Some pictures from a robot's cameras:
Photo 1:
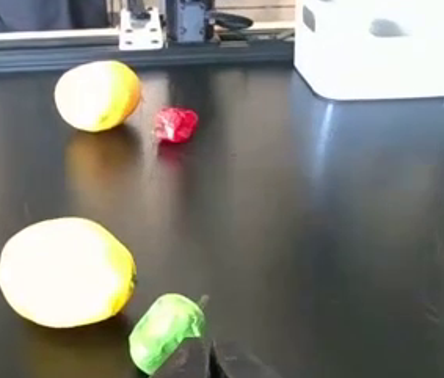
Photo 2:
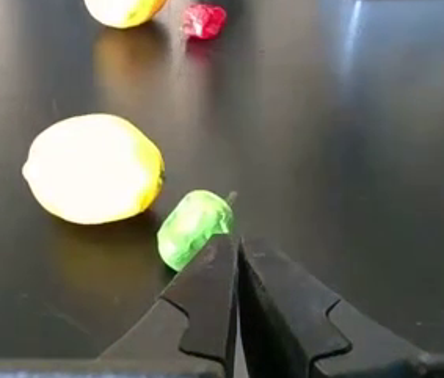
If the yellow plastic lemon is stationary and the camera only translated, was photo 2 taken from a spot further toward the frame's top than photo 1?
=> no
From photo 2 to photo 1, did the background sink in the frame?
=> yes
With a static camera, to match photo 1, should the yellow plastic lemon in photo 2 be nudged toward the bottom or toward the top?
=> toward the bottom
